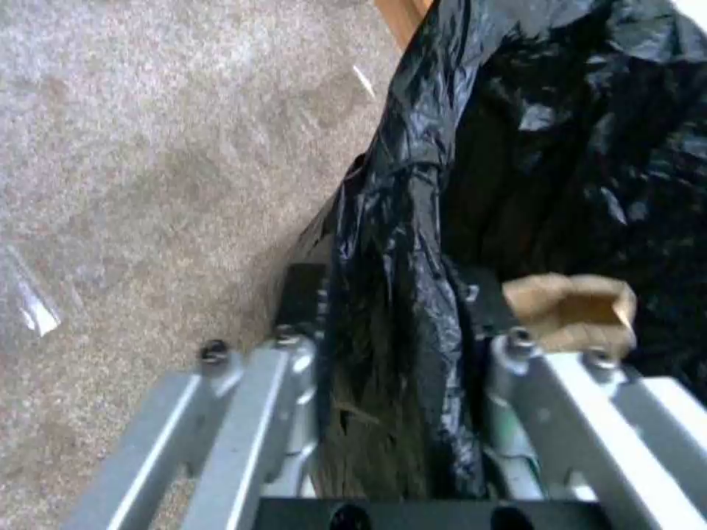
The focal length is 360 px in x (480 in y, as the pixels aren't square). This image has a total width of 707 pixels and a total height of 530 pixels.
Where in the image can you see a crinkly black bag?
(560,118)

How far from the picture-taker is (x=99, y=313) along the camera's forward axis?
26.7cm

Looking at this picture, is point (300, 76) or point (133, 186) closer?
point (133, 186)

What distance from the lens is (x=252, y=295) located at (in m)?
0.341

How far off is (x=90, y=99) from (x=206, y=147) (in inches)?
3.71

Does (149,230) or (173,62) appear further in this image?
(173,62)

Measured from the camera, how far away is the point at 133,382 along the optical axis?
10.61 inches

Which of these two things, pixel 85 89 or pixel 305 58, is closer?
pixel 85 89

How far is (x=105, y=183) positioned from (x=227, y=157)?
0.106 meters

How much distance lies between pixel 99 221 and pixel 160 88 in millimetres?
115

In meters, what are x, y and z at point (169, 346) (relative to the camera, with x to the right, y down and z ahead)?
(-0.149, 0.050, 0.289)

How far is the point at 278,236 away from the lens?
370mm

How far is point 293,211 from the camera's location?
0.387m

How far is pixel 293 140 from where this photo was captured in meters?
0.408

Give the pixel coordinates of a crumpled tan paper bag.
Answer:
(571,309)

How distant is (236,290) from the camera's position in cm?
33.3

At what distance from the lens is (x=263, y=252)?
356 mm

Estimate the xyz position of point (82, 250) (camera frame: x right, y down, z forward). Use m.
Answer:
(-0.205, -0.008, 0.269)

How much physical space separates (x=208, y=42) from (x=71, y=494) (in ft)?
1.067
